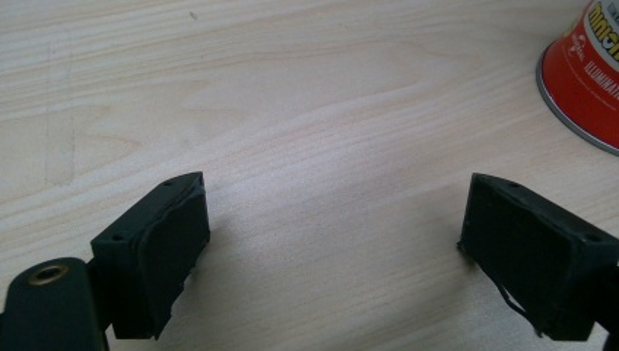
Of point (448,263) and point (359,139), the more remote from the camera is point (359,139).
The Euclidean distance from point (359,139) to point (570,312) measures 80 millimetres.
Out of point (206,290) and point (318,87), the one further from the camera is point (318,87).
